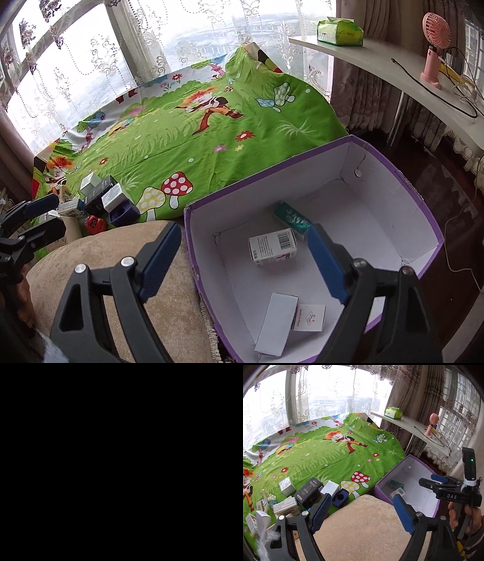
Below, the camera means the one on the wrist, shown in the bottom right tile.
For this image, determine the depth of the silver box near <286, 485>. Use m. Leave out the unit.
0.207
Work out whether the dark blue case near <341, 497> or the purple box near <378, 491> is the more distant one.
purple box
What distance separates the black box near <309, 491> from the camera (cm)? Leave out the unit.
20.6
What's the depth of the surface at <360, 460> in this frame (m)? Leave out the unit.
0.370
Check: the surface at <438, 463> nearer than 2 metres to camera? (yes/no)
Yes.
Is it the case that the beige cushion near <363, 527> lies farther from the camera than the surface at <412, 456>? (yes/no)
No.
